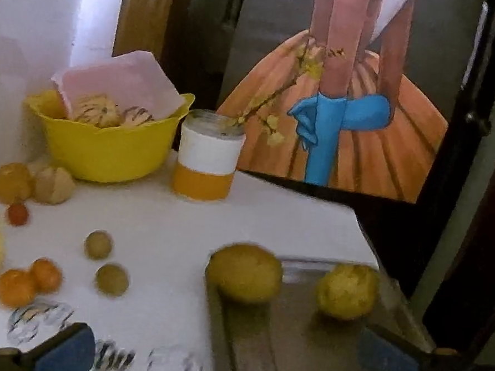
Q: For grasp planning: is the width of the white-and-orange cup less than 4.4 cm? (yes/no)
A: No.
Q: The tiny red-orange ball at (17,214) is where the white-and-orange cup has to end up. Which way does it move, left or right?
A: Left.
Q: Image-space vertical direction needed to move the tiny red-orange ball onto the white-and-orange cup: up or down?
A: Up.
